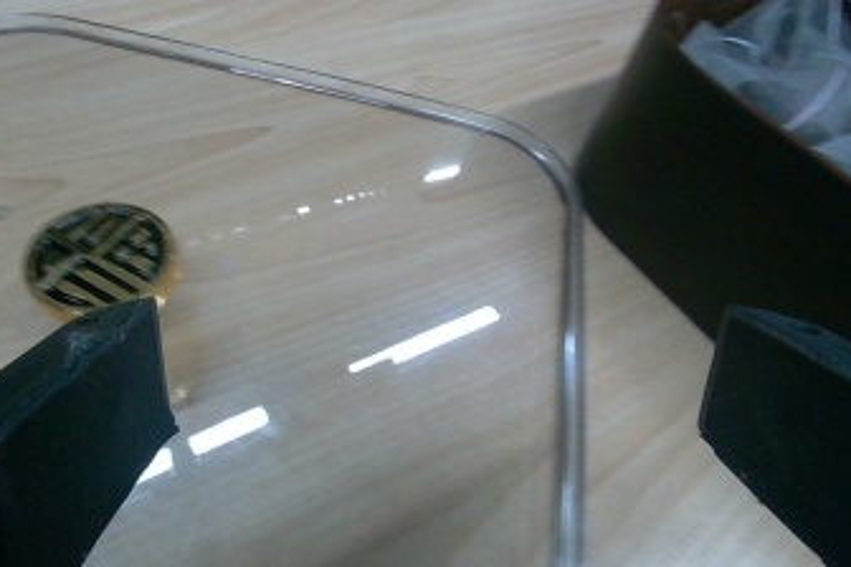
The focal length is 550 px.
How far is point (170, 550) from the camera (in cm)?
12.4
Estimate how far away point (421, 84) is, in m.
0.232
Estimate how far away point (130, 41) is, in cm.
22.4
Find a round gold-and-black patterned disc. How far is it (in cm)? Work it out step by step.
Position in the image: (100, 261)
Edges: (27, 267), (173, 249)
Size in the image = sqrt((173 - 27)^2 + (267 - 249)^2) = 147 px
True size: about 3.1 cm
Distance from the camera = focal length * true size / size in the image = 550 * 3.1 / 147 = 11.6 cm
